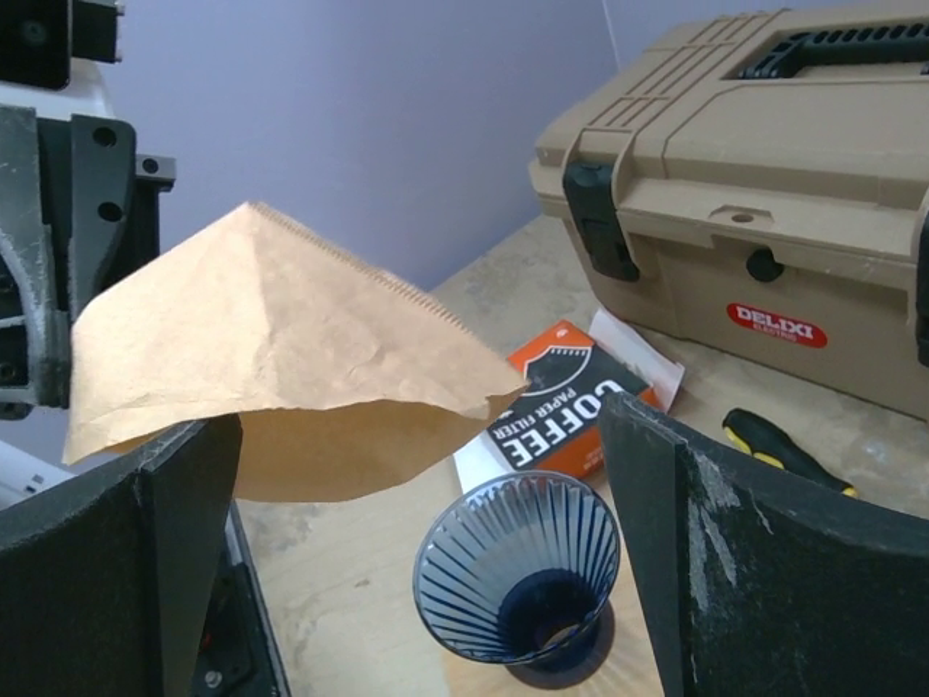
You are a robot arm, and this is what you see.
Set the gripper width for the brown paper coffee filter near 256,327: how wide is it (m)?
0.074 m.

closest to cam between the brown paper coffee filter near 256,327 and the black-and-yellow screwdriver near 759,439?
The brown paper coffee filter.

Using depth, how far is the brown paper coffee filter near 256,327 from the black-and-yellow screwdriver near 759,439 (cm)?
43.3 cm.

